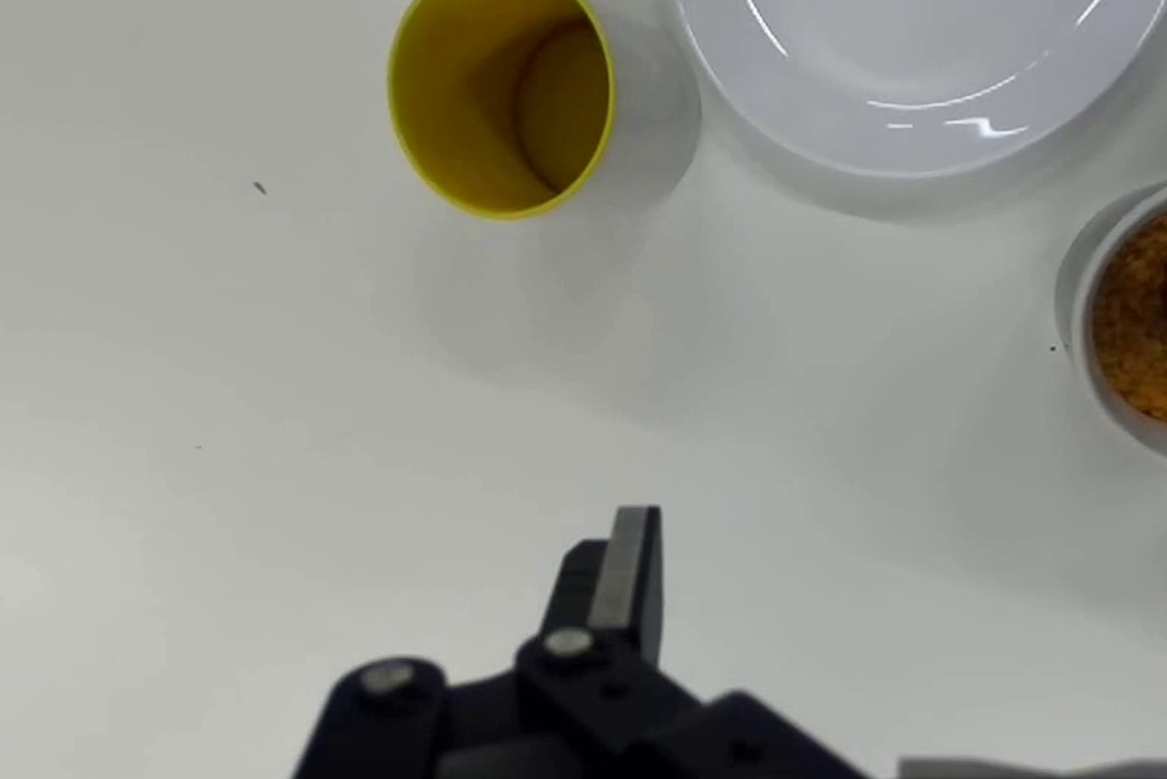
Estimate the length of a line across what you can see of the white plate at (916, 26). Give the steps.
Real size ≈ 16.9 cm
Edges: (687, 38), (1145, 38)
Apparent size = 1145 − 687 = 458 px
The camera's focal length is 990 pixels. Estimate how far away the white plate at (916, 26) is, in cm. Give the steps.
Distance = focal length × real size / apparent size = 990 × 16.9 / 458 = 36.5 cm
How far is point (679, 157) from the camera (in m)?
0.390
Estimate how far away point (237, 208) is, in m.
0.462
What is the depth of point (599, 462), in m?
0.442
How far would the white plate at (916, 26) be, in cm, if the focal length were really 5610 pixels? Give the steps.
Distance = focal length × real size / apparent size = 5610 × 16.9 / 458 = 207.0 cm
